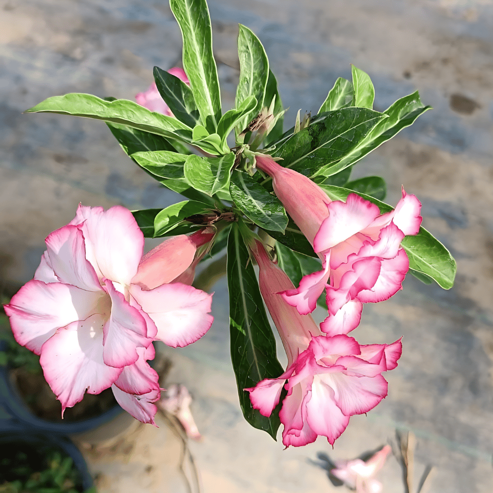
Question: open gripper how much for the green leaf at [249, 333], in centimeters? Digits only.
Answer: 1.7

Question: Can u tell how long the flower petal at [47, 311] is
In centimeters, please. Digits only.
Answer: 2.9

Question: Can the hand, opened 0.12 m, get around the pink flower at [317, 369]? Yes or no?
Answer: yes

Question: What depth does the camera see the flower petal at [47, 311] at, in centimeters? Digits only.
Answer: 19.4

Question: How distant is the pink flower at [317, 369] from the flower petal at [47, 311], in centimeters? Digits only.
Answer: 8.2

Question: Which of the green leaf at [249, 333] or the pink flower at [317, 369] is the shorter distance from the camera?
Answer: pink flower

